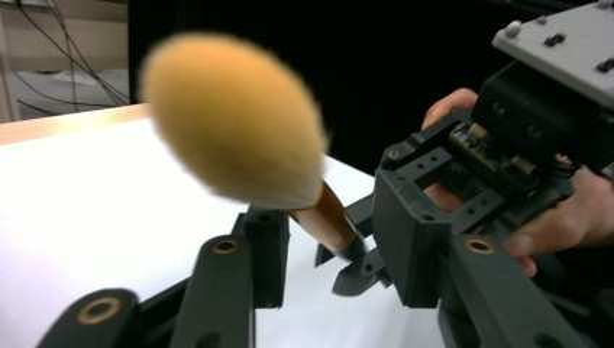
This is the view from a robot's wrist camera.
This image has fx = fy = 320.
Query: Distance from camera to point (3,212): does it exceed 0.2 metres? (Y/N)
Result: Y
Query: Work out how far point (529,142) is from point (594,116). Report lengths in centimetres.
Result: 2.5 centimetres
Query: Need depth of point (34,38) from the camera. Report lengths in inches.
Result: 49.6 inches
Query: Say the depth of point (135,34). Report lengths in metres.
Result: 1.227 metres
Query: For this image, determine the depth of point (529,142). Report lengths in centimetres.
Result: 14.6 centimetres
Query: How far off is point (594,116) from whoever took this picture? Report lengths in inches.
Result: 5.0 inches
